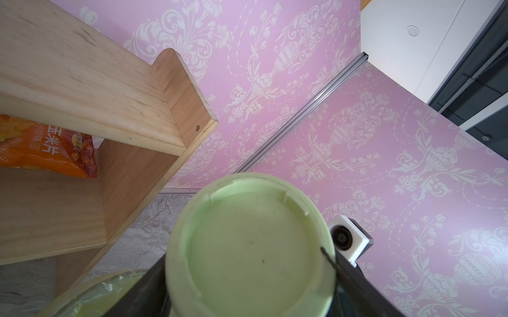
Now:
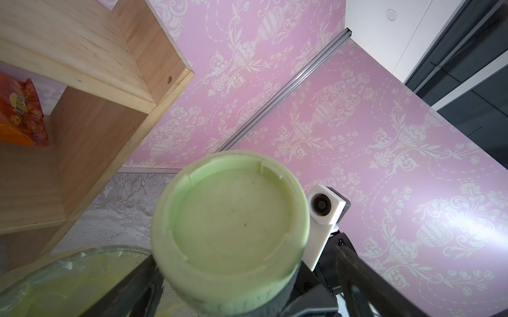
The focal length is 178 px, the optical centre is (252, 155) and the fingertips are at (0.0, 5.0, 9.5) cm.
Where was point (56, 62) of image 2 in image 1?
[116, 128]
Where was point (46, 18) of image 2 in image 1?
[109, 90]
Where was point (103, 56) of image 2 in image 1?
[147, 112]
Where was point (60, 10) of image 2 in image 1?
[117, 79]
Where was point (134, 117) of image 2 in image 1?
[167, 158]
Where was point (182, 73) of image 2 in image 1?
[208, 122]
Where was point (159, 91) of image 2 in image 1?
[189, 137]
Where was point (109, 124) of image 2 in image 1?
[147, 161]
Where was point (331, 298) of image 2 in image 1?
out of view
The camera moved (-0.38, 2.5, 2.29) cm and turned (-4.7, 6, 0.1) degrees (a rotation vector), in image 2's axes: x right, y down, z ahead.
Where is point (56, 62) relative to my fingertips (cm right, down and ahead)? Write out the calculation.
In image 1: (116, 128)
Lens distortion: small, but non-square pixels can throw off triangulation
Estimated depth ≈ 12.5 cm
Right of the camera ≈ -13.8 cm
Down from the camera ≈ -6.1 cm
Offset = (right, down, depth) - fingertips = (-13.8, -6.1, 12.5) - (0.0, 5.0, 9.5) = (-13.8, -11.1, 3.0) cm
Between the fingers? no
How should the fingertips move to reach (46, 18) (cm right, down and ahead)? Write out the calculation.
In image 1: (109, 90)
Lens distortion: small
Corrected for the turn = (109, 90) rotated by (4.7, -6, -0.1) degrees = (69, 66)
Parallax in y = 66 - 18 = 48 px
Pixels from centre = 66 - 155 = -89 px
Depth = (focal length · move down - pixels from centre · move ahead) / parallax = (178 · 2.5 - (-89) · 2.29) / 48 = (445 - (-203.81)) / 48 = 648.81 / 48 = 13.5 cm
Right of the camera ≈ -15.6 cm
Down from the camera ≈ -9.8 cm
Offset = (right, down, depth) - fingertips = (-15.6, -9.8, 13.5) - (0.0, 5.0, 9.5) = (-15.6, -14.8, 4.0) cm
Between the fingers? no
